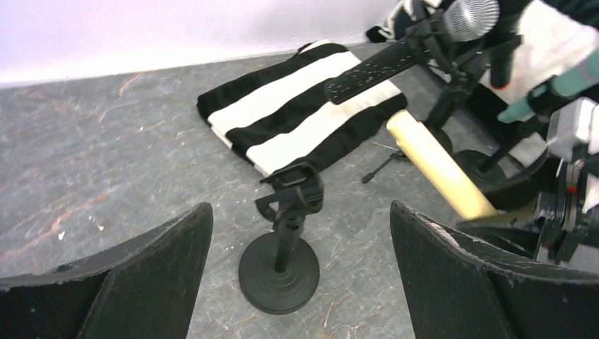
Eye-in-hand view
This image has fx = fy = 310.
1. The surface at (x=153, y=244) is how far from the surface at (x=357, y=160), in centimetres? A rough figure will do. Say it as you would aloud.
Forty-nine centimetres
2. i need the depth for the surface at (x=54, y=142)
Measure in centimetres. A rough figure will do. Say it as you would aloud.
Forty-nine centimetres
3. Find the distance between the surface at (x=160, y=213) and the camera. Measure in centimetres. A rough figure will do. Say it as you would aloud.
Forty-five centimetres
